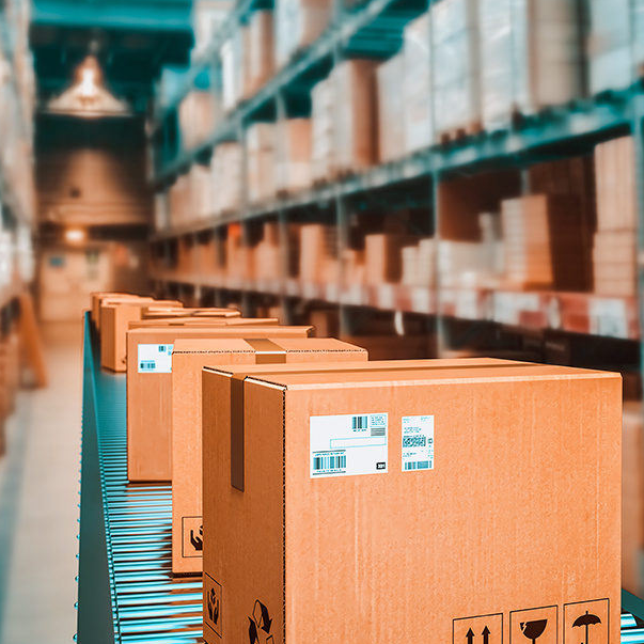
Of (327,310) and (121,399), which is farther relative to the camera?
(327,310)

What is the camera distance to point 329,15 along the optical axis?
4.68 m

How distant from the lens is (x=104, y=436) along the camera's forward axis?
2.13 metres

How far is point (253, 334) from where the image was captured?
1876mm

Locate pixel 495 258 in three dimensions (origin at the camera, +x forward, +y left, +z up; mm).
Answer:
(3190, -685, 250)

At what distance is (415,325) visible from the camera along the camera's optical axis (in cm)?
488

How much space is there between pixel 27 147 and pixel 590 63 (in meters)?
9.68

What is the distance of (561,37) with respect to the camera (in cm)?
248

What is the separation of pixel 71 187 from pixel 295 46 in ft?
37.1

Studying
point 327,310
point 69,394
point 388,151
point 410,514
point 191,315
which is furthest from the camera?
point 69,394

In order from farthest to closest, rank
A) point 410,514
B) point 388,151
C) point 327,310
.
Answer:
1. point 327,310
2. point 388,151
3. point 410,514

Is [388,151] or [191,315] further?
[388,151]

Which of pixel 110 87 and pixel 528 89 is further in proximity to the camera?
pixel 110 87

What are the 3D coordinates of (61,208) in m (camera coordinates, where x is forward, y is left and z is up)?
(14.98, 4.89, 2.12)

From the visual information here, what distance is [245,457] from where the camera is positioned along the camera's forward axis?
3.02ft

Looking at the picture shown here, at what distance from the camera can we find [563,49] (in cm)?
249

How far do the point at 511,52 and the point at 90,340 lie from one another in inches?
132

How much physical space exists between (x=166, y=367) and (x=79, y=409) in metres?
6.76

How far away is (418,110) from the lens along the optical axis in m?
3.31

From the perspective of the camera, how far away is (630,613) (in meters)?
1.13

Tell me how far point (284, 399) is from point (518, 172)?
313 cm

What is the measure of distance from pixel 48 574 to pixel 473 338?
248cm

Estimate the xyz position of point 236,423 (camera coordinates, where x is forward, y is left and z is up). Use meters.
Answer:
(0.94, 0.10, -0.12)
